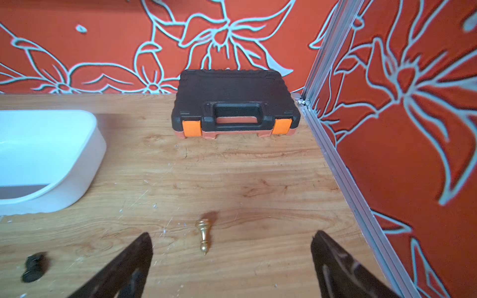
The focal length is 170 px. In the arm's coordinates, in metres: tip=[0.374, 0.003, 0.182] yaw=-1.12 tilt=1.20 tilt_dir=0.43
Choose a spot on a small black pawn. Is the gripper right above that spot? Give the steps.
Small black pawn: pixel (35, 262)
Going straight down, the gripper lands at: (226, 279)
Error right in the image ≈ -0.245 m
Error up in the image ≈ 0.012 m
Image right, in the arm's axes = (cos(yaw), sin(yaw)) = (cos(-1.12), sin(-1.12)) = (0.436, -0.900)
Image up, in the arm's axes = (-sin(yaw), cos(yaw)) = (0.900, 0.436)
Move = error right * image right + error up * image up = -0.245 * (0.436, -0.900) + 0.012 * (0.900, 0.436) = (-0.096, 0.226) m
Target = tip + move = (0.374, 0.003) + (-0.096, 0.226) = (0.278, 0.229) m
Distance to move = sqrt((-0.096)^2 + 0.226^2) = 0.246 m
Lined up (within 0.02 m)? 0.246 >= 0.02, so no
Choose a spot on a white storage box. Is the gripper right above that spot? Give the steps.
White storage box: pixel (52, 143)
Going straight down, the gripper lands at: (226, 279)
Error right in the image ≈ -0.359 m
Error up in the image ≈ 0.200 m
Image right, in the arm's axes = (cos(yaw), sin(yaw)) = (cos(-1.12), sin(-1.12)) = (0.436, -0.900)
Image up, in the arm's axes = (-sin(yaw), cos(yaw)) = (0.900, 0.436)
Move = error right * image right + error up * image up = -0.359 * (0.436, -0.900) + 0.200 * (0.900, 0.436) = (0.023, 0.410) m
Target = tip + move = (0.374, 0.003) + (0.023, 0.410) = (0.397, 0.413) m
Distance to move = sqrt(0.023^2 + 0.410^2) = 0.411 m
Lined up (within 0.02 m)? 0.411 >= 0.02, so no
